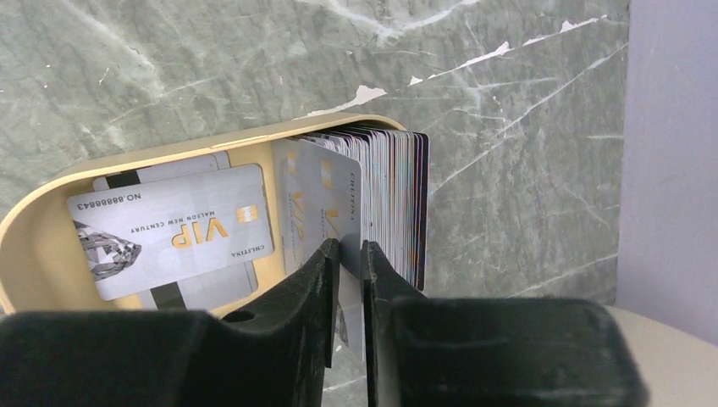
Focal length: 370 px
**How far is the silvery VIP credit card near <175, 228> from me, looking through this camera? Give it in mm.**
About 185 mm

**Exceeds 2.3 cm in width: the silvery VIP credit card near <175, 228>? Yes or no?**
Yes

